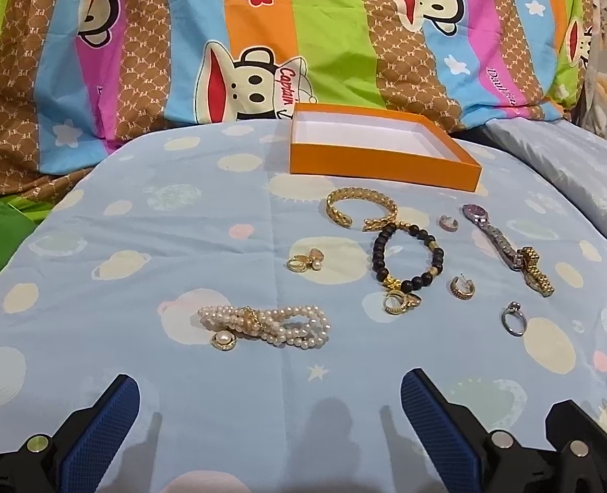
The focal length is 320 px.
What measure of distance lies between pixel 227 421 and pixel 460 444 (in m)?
0.10

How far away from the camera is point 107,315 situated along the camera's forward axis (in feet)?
0.54

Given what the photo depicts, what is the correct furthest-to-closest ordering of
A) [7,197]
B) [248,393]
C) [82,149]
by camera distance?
[82,149] → [7,197] → [248,393]

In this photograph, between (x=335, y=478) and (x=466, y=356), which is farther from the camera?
(x=466, y=356)

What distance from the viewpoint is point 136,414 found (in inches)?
3.66

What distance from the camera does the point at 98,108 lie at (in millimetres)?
497

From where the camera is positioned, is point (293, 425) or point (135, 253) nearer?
point (293, 425)

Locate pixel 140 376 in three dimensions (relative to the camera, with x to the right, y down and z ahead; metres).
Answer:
(-0.081, 0.065, 0.137)

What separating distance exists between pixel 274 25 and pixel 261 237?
1.617 feet

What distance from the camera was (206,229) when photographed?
239 mm

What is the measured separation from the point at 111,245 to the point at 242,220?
0.11 m

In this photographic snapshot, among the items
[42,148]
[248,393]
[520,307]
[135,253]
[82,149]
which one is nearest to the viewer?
[248,393]

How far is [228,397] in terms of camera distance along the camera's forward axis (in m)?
0.13

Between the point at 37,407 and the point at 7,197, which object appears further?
the point at 7,197

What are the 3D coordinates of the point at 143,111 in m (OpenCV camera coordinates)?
(-0.280, -0.253, 0.496)

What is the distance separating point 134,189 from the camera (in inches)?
11.60

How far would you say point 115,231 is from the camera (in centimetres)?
23.5

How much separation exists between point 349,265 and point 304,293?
0.04 meters

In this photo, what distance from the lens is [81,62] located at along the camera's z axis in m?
0.45

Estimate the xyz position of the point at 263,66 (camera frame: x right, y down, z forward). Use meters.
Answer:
(-0.062, -0.329, 0.517)

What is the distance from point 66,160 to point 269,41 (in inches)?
17.18

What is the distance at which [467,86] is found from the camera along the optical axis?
56.5 cm

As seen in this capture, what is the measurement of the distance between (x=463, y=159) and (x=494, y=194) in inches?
2.15
